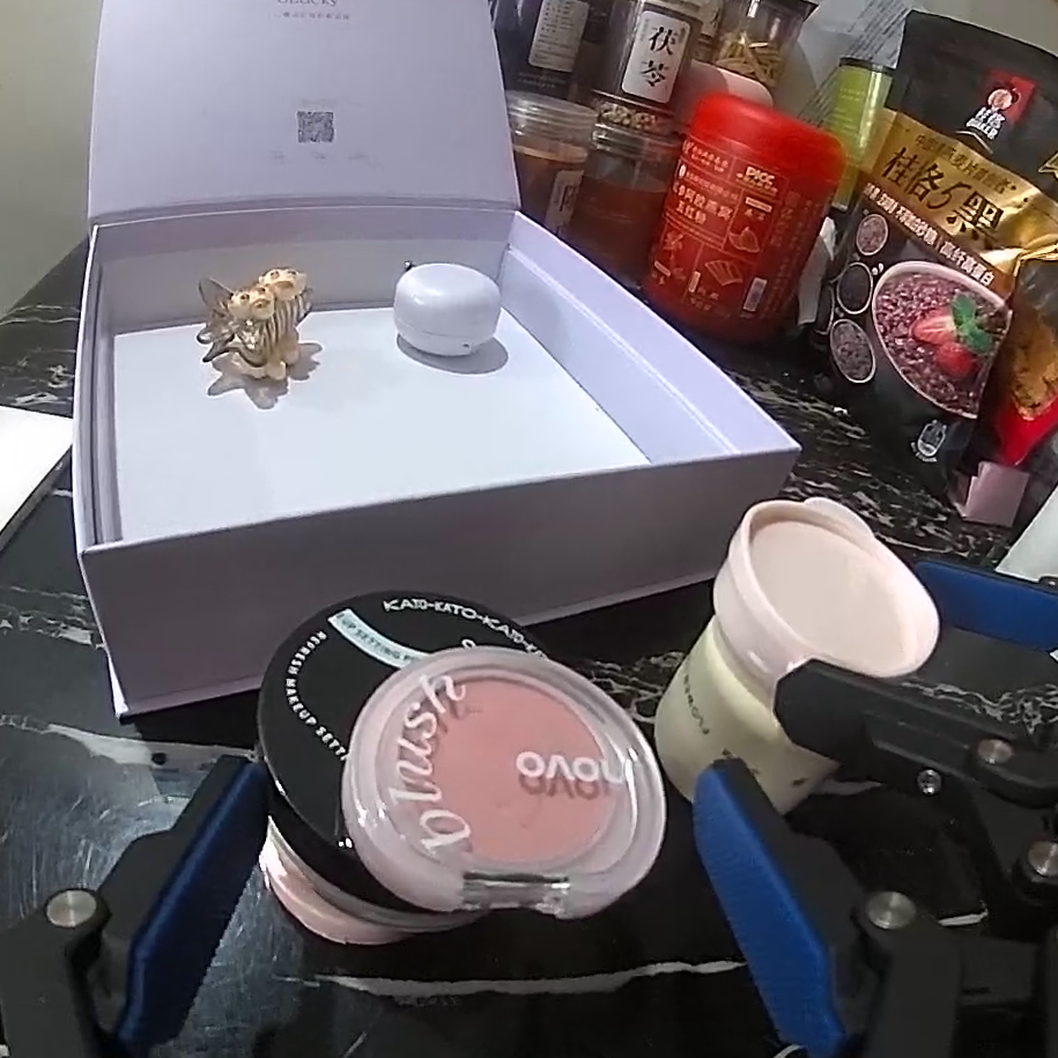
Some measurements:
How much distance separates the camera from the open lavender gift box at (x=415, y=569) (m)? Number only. 0.184
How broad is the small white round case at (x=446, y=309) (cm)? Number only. 4.9
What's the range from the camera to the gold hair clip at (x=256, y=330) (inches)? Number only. 10.5
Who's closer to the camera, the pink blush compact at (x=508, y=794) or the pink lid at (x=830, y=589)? pink blush compact
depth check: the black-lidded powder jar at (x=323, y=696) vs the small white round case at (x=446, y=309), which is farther small white round case
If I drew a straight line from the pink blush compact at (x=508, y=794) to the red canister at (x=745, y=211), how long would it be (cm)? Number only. 38.1
